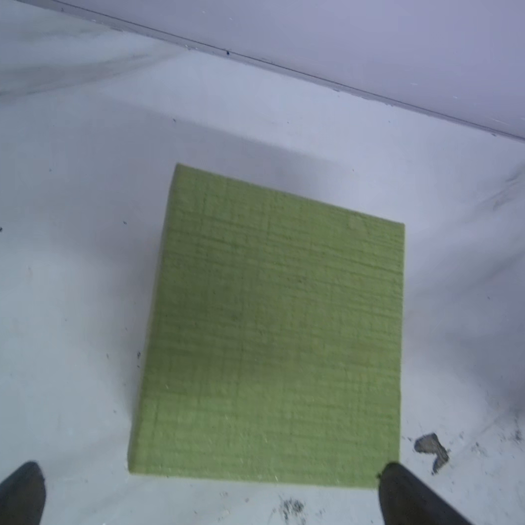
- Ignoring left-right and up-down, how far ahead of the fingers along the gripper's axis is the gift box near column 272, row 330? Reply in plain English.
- The along-axis distance from the fingertips to the gift box near column 272, row 330 works out to 6.9 cm.
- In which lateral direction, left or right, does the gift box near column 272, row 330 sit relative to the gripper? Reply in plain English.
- To reach the gift box near column 272, row 330, the hand has to go right.
